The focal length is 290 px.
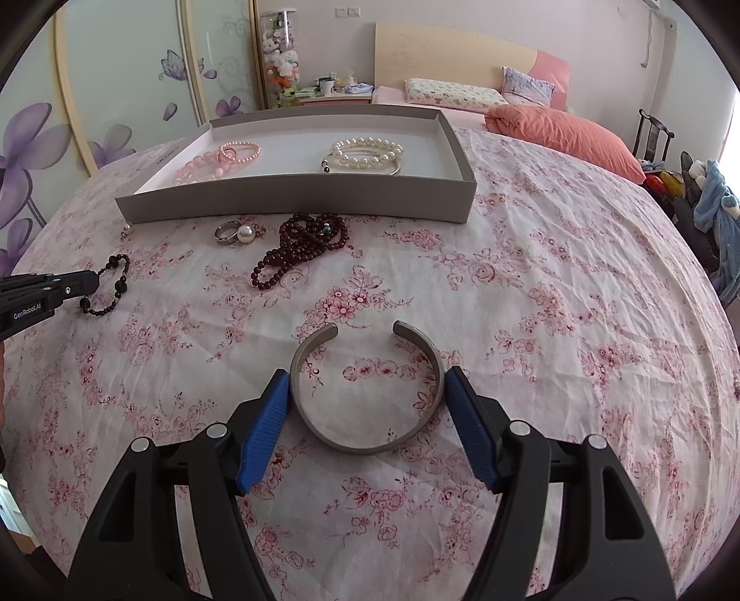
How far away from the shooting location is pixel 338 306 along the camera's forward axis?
148 mm

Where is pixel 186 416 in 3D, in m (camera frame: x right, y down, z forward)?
(-0.087, 0.055, 0.108)

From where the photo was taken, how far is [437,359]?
0.402ft

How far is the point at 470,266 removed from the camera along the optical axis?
0.166 metres

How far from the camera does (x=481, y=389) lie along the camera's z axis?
0.391 feet

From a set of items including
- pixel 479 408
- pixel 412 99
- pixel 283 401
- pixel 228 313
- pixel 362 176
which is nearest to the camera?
pixel 479 408

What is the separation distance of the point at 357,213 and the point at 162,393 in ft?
0.549

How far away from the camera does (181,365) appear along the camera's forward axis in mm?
124

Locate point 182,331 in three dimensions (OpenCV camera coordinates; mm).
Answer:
(-106, 18, 137)

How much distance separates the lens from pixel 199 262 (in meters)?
0.170

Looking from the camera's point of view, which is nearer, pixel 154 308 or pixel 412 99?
pixel 154 308

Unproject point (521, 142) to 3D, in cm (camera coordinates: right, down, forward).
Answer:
(22.5, -23.4, 33.1)

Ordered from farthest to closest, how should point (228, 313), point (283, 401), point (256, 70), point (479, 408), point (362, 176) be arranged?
point (256, 70), point (362, 176), point (228, 313), point (283, 401), point (479, 408)

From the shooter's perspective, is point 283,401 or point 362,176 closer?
point 283,401

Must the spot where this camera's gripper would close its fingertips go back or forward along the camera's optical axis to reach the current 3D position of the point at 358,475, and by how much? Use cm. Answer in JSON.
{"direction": "back", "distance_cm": 3.1}

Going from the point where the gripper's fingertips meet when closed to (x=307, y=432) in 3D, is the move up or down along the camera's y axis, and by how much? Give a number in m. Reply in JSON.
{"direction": "down", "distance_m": 0.018}

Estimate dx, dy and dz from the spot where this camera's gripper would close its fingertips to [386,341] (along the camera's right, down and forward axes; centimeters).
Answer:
(0.7, -1.7, 0.7)

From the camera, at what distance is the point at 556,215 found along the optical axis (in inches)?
8.25

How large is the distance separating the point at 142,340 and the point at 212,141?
326 mm

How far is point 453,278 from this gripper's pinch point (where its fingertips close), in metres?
0.076

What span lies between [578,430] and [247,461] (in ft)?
0.467

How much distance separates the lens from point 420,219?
0.637ft

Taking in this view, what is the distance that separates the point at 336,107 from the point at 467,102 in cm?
149.5

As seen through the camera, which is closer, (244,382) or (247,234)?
(244,382)

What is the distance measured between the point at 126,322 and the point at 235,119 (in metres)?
0.317

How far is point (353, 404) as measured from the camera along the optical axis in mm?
117

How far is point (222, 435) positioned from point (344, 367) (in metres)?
0.067
